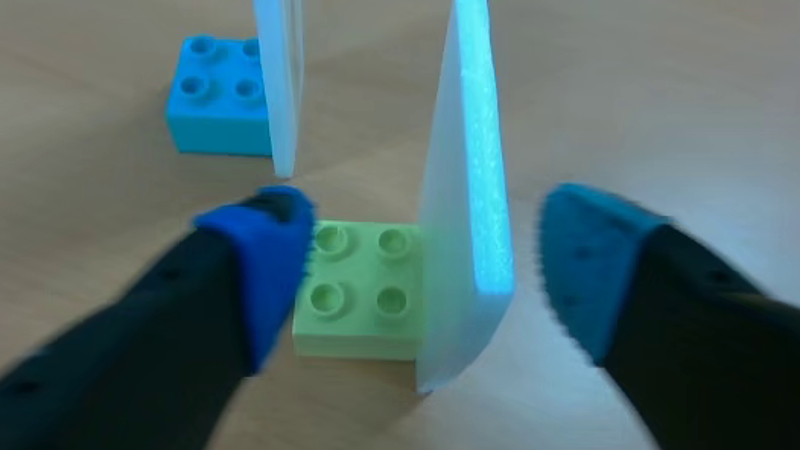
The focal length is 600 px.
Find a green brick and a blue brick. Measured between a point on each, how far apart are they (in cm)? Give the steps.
Green brick: at (359, 289), depth ≈ 15.1 cm
Blue brick: at (215, 93), depth ≈ 17.6 cm
Offset in the image plane ≈ 6.9 cm
Depth offset = 17.6 - 15.1 = 2.5 cm
Distance = √(offset in the image plane² + depth offset²) = √(6.9² + 2.5²) = 7.3 cm
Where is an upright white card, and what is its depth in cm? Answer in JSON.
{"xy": [473, 189], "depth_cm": 9.8}
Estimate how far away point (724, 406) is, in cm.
8.6
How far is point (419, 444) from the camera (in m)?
0.15
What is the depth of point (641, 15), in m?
0.25
